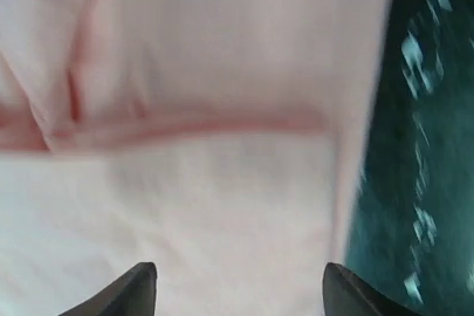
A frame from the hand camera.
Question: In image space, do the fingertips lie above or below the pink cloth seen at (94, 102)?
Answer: In the picture, the fingertips are below the pink cloth seen at (94, 102).

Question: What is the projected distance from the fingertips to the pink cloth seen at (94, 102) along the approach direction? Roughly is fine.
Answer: 7cm in the pointing direction.

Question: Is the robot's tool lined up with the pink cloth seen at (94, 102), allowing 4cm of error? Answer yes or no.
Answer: No.

